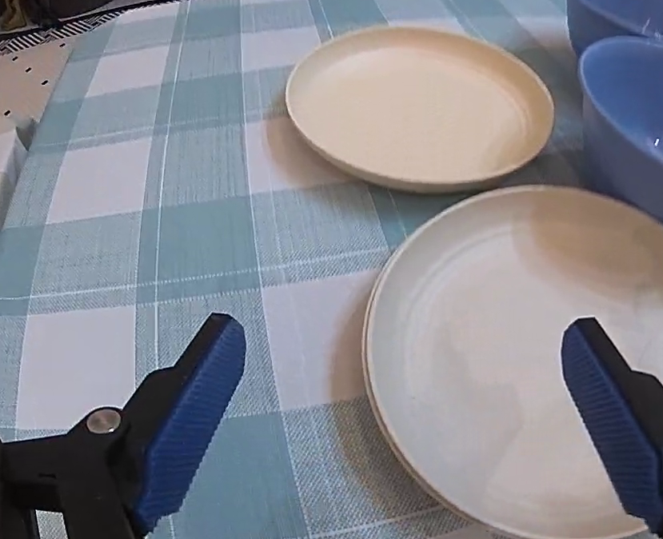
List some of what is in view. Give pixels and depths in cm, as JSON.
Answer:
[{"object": "desk", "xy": [161, 184], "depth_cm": 38.7}]

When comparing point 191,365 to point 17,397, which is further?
point 17,397

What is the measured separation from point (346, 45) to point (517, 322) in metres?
0.326

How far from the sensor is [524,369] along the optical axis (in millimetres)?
272

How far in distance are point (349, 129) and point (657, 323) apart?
29.1 centimetres

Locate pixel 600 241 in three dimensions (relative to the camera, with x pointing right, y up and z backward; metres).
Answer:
(0.190, 0.015, -0.313)

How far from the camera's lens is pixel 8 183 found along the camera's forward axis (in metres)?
0.561

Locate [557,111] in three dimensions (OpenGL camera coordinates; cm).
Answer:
(22.7, 15.6, -43.9)

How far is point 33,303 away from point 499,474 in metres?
0.325

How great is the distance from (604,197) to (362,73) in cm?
26.4

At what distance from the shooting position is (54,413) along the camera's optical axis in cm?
26.9

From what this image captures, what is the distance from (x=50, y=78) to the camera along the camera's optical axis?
4.977 feet

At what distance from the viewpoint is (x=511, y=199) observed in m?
0.322

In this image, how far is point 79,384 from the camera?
281mm

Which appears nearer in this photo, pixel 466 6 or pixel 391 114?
pixel 391 114

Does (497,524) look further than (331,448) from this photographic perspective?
No

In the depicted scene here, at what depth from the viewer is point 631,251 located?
0.303 meters

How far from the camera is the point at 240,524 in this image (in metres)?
0.235
